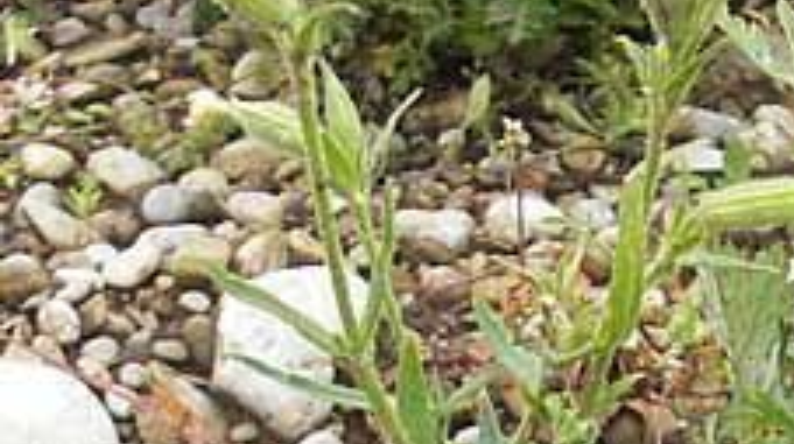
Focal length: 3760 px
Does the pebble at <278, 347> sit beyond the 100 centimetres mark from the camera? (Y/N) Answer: N
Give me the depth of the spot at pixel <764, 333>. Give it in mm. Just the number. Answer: 606
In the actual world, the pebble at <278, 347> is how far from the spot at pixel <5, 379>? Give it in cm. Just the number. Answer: 5.5
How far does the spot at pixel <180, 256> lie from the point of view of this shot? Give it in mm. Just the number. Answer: 748
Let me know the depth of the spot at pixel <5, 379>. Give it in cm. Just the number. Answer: 71.7
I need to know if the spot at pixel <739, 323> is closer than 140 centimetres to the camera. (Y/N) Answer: Y
